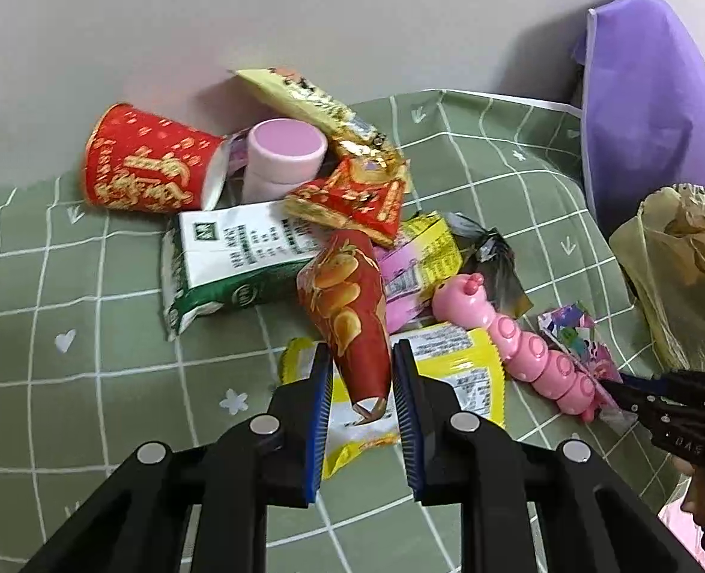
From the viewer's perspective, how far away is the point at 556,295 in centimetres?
26.5

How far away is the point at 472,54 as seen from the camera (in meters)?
0.303

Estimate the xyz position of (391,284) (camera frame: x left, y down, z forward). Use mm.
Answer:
(-25, -1, 235)

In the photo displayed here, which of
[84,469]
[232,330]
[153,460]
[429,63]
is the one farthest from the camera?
[429,63]

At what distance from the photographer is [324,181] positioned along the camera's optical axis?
23.1 cm

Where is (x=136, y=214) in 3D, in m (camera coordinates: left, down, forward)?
(0.155, -0.050, 0.229)

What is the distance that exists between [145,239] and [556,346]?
0.975 feet

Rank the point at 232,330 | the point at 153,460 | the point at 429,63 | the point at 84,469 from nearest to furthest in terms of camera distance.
the point at 153,460 < the point at 84,469 < the point at 232,330 < the point at 429,63

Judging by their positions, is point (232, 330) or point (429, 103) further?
point (429, 103)

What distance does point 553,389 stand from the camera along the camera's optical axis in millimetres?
216

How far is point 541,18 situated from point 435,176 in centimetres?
23.9

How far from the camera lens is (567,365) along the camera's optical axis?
0.221 m

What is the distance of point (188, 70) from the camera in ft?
0.736

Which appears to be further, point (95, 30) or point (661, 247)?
point (661, 247)

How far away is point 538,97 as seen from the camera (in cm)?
35.8

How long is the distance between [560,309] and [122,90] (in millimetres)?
378

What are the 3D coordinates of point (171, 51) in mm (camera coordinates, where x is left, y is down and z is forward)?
(134, -169, 206)

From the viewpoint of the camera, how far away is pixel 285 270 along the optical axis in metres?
0.210

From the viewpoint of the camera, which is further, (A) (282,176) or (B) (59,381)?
(A) (282,176)

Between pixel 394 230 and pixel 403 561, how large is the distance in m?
0.185

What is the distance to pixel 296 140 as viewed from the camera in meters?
0.227

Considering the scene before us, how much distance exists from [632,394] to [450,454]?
23.5 cm

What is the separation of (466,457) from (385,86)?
1.028 feet
